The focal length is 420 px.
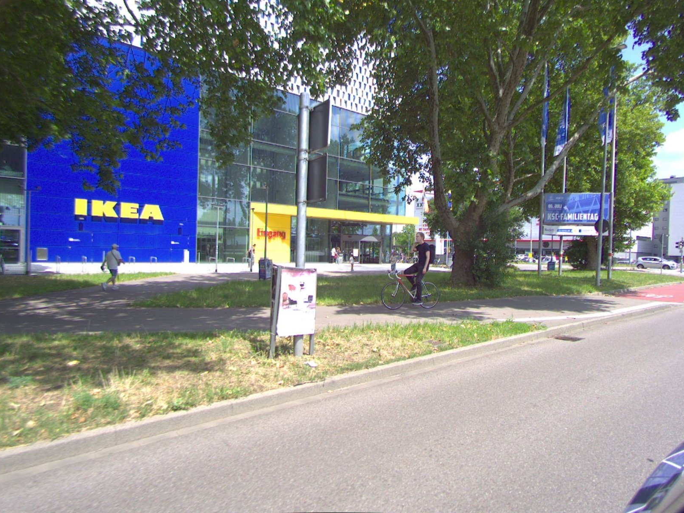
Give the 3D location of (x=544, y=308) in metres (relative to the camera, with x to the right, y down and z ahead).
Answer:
(5.13, 1.27, 10.83)

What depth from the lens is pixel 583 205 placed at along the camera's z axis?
71.8ft

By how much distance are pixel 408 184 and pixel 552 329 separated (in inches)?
399

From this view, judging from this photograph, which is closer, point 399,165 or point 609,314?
point 609,314

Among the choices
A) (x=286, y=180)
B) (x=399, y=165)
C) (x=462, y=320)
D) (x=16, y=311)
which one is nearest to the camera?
(x=462, y=320)

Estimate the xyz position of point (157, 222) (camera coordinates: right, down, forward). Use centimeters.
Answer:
(-1380, -250, 3153)

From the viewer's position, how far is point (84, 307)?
10913 millimetres

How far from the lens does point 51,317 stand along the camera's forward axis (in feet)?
30.4

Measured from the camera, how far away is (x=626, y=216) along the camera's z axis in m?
35.1

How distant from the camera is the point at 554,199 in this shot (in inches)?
874

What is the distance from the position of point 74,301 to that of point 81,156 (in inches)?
220

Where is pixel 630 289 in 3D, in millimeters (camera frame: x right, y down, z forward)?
(12475, 1355, 18568)

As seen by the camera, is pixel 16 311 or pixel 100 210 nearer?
pixel 16 311

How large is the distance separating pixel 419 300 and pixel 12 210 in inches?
1080

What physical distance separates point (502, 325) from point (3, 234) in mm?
29885

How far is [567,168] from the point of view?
27.3 metres

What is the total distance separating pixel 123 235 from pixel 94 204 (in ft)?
8.88

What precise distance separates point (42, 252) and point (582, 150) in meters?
34.7

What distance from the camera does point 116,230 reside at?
29.8m

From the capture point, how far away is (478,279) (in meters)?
15.2

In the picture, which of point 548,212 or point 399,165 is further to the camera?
point 548,212

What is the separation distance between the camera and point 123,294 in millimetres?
14417

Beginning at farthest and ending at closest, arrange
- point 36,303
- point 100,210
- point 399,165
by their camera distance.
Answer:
1. point 100,210
2. point 399,165
3. point 36,303
